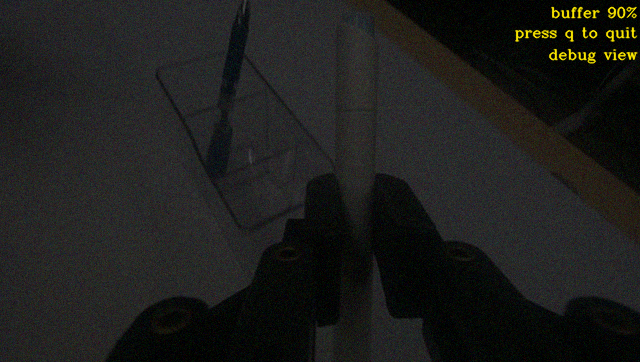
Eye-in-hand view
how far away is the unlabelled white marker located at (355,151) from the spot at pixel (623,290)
Estimated: 331 mm.
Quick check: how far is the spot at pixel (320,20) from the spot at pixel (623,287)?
Roughly 448 mm in a straight line.
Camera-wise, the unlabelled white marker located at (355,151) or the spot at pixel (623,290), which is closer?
The unlabelled white marker located at (355,151), I think.
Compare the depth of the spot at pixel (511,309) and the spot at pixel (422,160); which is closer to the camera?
The spot at pixel (511,309) is in front.
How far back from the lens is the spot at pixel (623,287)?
It's roughly 278 mm from the lens.
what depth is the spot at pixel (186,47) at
Close to 386 mm.
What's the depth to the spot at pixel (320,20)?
I'd say 459 mm.
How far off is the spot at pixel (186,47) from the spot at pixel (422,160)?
Best guess: 300 mm.
